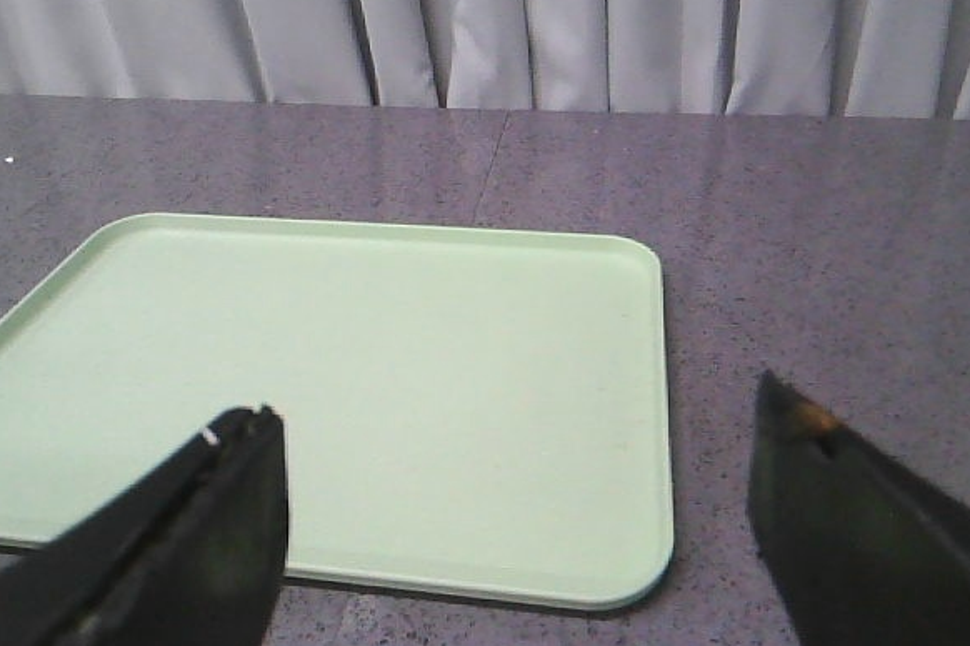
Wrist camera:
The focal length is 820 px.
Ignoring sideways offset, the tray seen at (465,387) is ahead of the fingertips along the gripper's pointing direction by 27.4 cm.
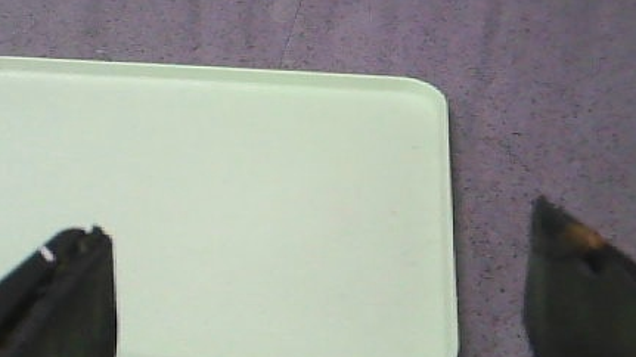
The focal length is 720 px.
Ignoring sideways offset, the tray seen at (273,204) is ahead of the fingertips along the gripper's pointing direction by 27.9 cm.
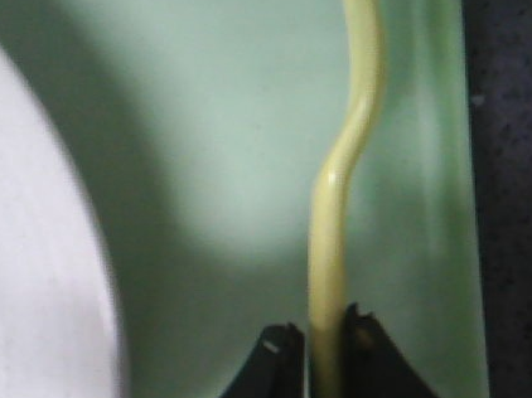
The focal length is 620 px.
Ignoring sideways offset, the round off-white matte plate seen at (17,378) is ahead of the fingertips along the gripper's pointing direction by 2.3 cm.
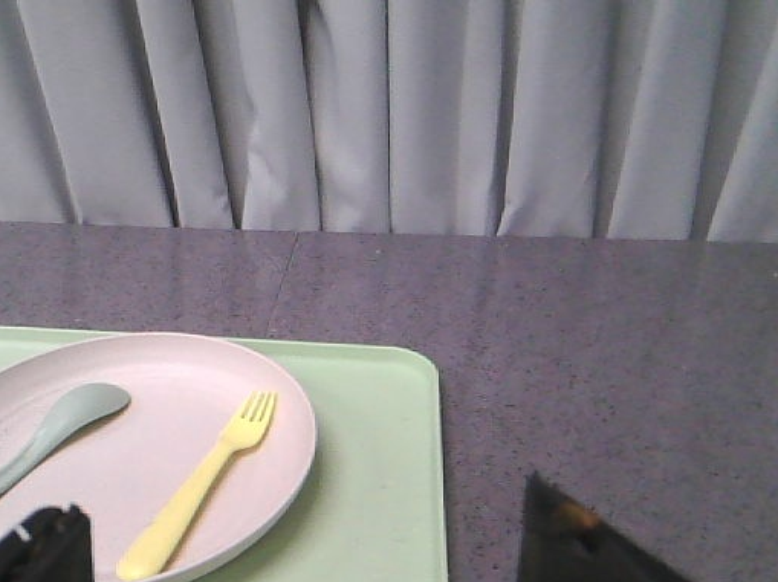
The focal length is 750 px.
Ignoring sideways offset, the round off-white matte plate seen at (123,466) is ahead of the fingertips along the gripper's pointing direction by 29.3 cm.
